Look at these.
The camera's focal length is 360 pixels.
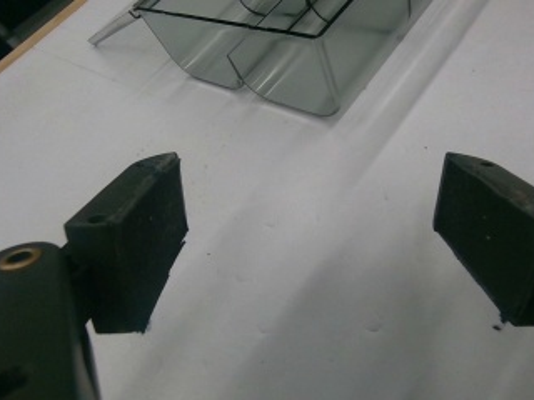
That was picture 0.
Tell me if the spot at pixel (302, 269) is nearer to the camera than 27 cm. Yes.
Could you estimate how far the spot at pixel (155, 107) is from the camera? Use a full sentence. The spot at pixel (155, 107) sits 22.1 cm from the camera.
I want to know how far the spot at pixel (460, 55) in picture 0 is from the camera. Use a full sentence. The range from the camera to the spot at pixel (460, 55) in picture 0 is 15.6 cm.
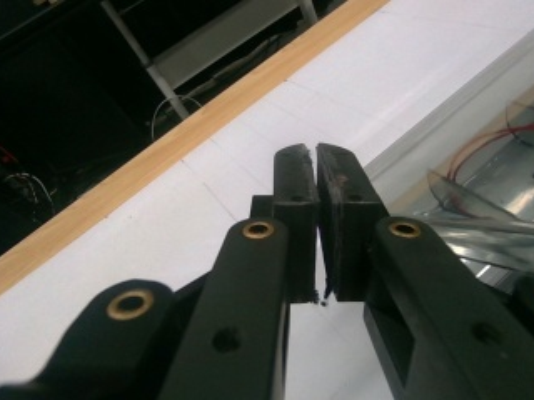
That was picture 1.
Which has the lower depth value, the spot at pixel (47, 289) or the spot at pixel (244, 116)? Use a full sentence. Of the spot at pixel (47, 289) and the spot at pixel (244, 116), nearest the camera position is the spot at pixel (47, 289).
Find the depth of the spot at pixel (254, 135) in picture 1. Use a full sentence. The camera's distance to the spot at pixel (254, 135) in picture 1 comes out to 30.5 cm.
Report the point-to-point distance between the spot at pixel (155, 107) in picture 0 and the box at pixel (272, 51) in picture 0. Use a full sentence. Taking depth into account, the spot at pixel (155, 107) in picture 0 and the box at pixel (272, 51) in picture 0 are 10.1 cm apart.
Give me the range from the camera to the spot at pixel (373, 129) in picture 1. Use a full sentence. The spot at pixel (373, 129) in picture 1 appears at a camera distance of 24.9 cm.
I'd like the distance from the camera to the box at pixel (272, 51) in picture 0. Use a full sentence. The box at pixel (272, 51) in picture 0 lies at roughly 14.6 cm from the camera.
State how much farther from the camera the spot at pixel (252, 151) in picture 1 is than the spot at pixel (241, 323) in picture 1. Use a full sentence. Compared with the spot at pixel (241, 323) in picture 1, the spot at pixel (252, 151) in picture 1 is farther from the lens by 23.7 cm.
